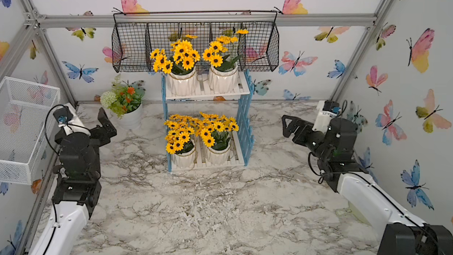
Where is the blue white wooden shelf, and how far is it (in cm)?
(232, 105), 122.3 cm
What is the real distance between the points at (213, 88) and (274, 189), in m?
0.42
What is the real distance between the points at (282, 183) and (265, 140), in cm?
19.2
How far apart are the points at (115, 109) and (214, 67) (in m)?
0.41
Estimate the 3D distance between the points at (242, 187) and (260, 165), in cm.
12.0
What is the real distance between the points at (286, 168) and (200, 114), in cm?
38.1
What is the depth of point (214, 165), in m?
1.01
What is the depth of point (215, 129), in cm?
90.1
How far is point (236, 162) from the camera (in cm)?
101.7
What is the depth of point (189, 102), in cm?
126.5
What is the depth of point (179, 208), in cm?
92.4
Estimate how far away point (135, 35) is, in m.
0.98
